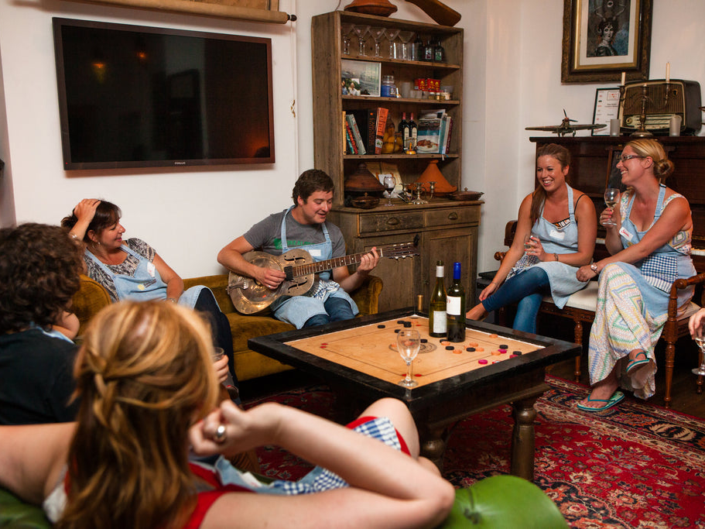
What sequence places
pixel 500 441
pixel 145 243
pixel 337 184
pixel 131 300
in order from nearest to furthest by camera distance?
pixel 131 300 < pixel 500 441 < pixel 145 243 < pixel 337 184

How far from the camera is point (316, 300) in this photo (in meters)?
3.35

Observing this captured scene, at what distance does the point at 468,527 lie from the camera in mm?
1146

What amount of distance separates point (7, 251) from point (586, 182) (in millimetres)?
3618

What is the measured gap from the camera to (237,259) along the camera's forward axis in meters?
3.47

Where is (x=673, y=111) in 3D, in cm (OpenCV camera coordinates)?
(190, -91, 386)

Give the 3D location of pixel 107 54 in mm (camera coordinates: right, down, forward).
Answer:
(-1235, -1057, 3360)

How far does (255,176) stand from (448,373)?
226 centimetres

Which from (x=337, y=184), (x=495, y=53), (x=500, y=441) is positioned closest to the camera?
(x=500, y=441)

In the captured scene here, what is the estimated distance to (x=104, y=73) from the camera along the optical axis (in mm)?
3365

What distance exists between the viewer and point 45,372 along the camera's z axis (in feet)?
4.40

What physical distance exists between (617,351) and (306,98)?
2.38 metres

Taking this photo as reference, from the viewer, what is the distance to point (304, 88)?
416 centimetres

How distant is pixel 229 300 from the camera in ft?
11.9

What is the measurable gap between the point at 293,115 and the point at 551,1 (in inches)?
85.3

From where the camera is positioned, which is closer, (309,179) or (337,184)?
(309,179)

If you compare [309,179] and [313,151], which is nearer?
[309,179]

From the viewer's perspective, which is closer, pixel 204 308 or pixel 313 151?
pixel 204 308

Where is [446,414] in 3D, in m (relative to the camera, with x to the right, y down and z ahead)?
(0.29, 0.47, 2.07)

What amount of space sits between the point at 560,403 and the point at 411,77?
2595 mm

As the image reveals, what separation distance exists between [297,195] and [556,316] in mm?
1900

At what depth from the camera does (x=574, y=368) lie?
3766 millimetres

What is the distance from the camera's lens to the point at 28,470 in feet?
3.63
